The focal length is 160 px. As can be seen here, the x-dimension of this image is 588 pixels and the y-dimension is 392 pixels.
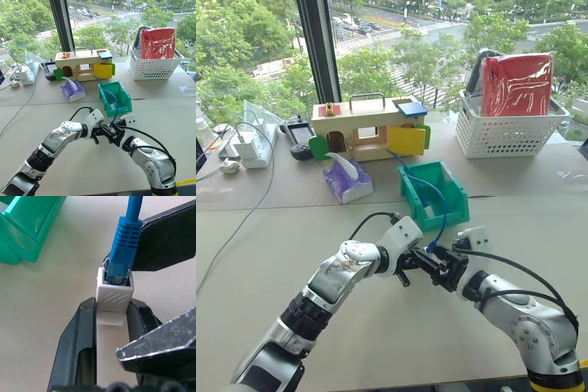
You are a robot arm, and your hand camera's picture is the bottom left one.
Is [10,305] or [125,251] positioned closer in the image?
[125,251]

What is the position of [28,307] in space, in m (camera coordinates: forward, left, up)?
(0.117, 0.051, -0.010)

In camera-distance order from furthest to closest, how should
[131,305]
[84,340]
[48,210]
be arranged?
[48,210]
[131,305]
[84,340]

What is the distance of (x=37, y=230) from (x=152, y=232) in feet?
0.258

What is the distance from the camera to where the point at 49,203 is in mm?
122

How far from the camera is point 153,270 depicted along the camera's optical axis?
0.278 feet

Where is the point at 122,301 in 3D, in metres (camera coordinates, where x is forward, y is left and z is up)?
(0.089, -0.013, -0.004)

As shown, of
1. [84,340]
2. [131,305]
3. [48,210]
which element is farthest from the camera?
[48,210]

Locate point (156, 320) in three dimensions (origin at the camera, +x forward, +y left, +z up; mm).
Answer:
(71, -26, -12)

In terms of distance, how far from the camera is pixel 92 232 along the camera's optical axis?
0.160 m

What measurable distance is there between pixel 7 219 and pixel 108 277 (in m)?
0.067

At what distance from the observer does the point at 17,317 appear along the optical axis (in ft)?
0.373

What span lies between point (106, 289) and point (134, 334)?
27 millimetres

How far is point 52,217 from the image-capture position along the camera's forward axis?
0.406 feet

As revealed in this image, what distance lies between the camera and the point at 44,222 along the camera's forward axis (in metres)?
0.117

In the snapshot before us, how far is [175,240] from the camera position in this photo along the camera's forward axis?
77 millimetres

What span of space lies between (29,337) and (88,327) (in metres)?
0.059

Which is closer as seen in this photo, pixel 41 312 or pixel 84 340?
pixel 84 340

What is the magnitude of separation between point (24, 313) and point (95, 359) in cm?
7.5

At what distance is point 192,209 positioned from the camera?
0.070 m

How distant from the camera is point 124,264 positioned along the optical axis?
0.074 m

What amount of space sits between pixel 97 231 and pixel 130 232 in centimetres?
10.5

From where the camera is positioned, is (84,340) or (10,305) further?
(10,305)
